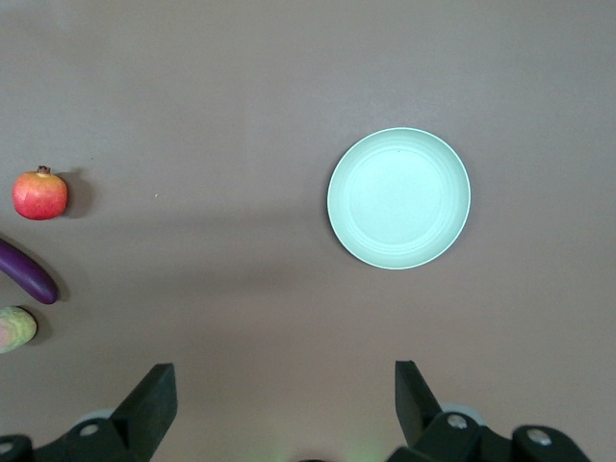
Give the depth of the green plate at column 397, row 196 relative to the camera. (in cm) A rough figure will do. 60
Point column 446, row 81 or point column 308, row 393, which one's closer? point column 446, row 81
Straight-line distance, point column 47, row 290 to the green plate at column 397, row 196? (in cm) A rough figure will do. 62
